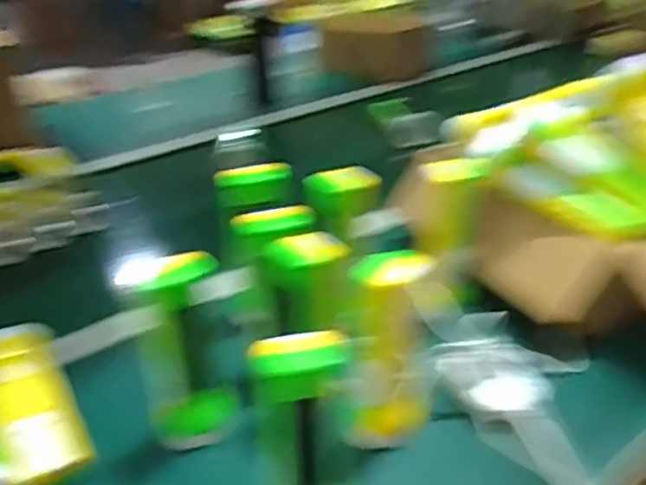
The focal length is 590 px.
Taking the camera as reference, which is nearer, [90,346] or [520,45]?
[90,346]

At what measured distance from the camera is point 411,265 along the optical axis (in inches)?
16.81

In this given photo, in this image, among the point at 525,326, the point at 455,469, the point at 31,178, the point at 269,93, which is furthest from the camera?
the point at 269,93

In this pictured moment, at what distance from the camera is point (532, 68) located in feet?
5.34

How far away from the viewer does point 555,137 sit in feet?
1.91

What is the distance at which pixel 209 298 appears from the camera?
68.1 cm

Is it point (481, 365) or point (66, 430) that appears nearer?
point (66, 430)

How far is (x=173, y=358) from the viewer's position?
0.48 m

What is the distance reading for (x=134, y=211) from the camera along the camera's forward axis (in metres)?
0.89

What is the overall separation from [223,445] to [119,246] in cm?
49.3

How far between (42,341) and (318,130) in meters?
0.63

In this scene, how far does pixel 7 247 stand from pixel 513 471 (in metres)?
0.68

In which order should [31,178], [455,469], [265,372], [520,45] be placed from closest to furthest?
[265,372]
[455,469]
[31,178]
[520,45]

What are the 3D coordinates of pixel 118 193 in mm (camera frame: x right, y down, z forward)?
(-304, -73, 870)

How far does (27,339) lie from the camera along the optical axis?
1.858ft

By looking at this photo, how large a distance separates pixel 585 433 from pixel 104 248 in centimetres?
67.7

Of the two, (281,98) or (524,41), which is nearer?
(281,98)

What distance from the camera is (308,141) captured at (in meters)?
1.02

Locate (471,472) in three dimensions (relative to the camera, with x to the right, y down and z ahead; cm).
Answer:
(11.4, 17.6, 44.8)

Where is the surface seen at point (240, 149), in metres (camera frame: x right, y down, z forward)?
(-0.137, -0.155, 0.973)

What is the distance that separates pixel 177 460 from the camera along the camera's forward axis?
0.47 meters

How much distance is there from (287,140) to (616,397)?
680mm

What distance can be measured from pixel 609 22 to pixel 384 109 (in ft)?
2.82
